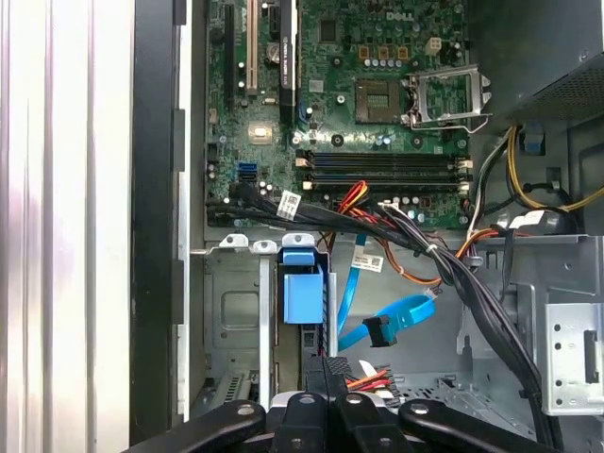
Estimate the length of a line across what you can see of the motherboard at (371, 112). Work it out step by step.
Physical size ~ 24.1 cm
Edges: (207, 109), (478, 115)
Size in pixels = sqrt((478 - 207)**2 + (115 - 109)**2) = 271 px
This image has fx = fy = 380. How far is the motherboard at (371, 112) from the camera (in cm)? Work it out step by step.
Distance from the camera = focal length * physical size / size in pixels = 380 * 24.1 / 271 = 33.8 cm
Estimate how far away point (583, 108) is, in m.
0.302
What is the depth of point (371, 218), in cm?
29.7
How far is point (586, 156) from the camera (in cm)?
35.2
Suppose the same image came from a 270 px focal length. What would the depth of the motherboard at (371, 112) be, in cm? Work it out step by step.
Distance from the camera = focal length * physical size / size in pixels = 270 * 24.1 / 271 = 24.0 cm
